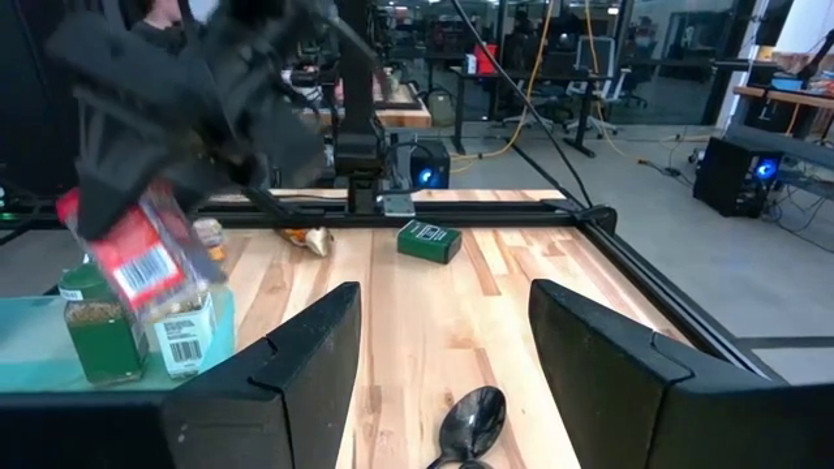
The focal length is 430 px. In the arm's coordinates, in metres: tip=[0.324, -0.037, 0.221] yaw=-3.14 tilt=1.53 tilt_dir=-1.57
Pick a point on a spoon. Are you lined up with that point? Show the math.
Spoon: pixel (472, 420)
Where the gripper would land, going straight down: below the picture
Error right in the picture ≈ 0.035 m
Error up in the picture ≈ 0.166 m
Picture right, in the arm's axes = (cos(yaw), sin(yaw)) = (cos(-3.14), sin(-3.14)) = (-1.000, -0.002)
Picture up, in the arm's axes = (-sin(yaw), cos(yaw)) = (0.002, -1.000)
Move = error right × picture right + error up × picture up = 0.035 × (-1.000, -0.002) + 0.166 × (0.002, -1.000) = (-0.035, -0.166) m
New position = tip + move = (0.324, -0.037) + (-0.035, -0.166) = (0.289, -0.203) m
Length of the move = √((-0.035)² + (-0.166)²) = 0.170 m
Lined up (within 0.02 m)? 0.170 ≥ 0.02, so no
